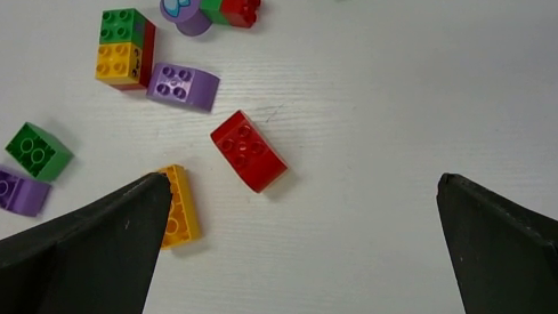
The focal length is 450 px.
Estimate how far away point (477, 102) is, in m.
0.354
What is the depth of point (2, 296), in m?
0.070
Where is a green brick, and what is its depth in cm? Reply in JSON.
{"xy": [42, 155], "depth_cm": 39.6}
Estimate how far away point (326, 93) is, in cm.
37.9
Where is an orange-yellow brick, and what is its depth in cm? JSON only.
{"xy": [182, 231], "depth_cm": 36.0}
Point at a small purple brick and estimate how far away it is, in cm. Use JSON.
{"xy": [11, 191], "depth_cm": 39.5}
